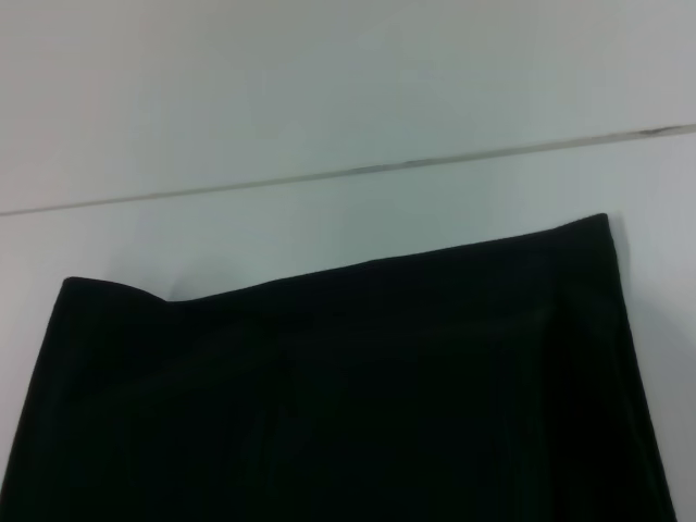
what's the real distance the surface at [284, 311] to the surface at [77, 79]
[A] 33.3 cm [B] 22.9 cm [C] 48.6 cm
[A] 33.3 cm
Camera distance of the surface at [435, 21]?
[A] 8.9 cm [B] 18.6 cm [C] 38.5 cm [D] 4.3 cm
[C] 38.5 cm
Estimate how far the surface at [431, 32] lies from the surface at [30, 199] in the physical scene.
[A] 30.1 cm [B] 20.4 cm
[A] 30.1 cm
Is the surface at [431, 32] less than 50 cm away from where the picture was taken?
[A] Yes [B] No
[A] Yes
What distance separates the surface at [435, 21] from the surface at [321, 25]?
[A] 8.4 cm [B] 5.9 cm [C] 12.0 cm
[A] 8.4 cm
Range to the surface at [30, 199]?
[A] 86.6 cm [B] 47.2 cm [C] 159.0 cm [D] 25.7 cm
[B] 47.2 cm
